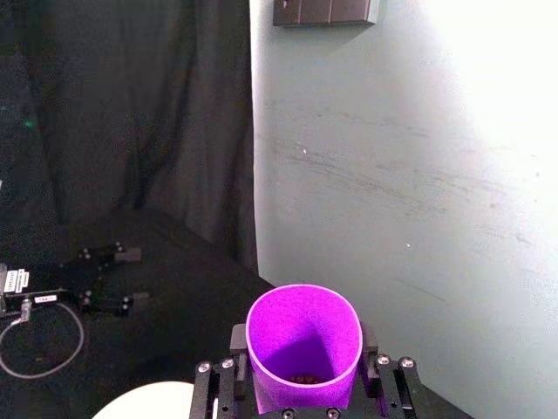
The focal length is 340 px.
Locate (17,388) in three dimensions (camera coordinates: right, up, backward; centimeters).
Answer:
(-30.7, -21.0, -40.1)

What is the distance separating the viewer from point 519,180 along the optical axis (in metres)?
0.570

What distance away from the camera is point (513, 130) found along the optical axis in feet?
1.837

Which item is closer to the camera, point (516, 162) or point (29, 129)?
point (516, 162)

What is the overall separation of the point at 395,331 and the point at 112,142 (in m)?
0.812

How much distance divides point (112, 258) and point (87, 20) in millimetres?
547

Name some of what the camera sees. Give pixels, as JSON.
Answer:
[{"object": "mung beans", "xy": [302, 380]}]

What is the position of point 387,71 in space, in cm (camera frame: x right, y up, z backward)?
(22.0, 28.1, -69.0)

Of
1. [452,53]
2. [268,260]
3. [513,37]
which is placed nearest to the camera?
[513,37]

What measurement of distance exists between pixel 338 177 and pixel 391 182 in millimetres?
136

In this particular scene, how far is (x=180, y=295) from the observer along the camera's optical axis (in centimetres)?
59.2

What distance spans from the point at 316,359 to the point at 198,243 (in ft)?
2.045

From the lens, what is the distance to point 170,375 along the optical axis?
0.447m

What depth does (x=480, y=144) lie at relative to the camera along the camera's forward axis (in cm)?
59.9

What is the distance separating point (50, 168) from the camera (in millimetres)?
754

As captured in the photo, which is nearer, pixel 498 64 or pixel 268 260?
pixel 498 64

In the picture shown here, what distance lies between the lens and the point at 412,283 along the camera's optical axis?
75.1 centimetres

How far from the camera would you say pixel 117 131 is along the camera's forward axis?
2.676ft
